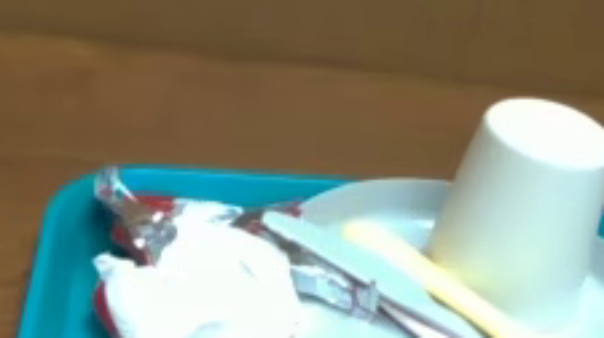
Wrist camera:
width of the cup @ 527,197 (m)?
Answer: 0.062 m
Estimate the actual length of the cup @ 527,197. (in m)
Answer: 0.090 m
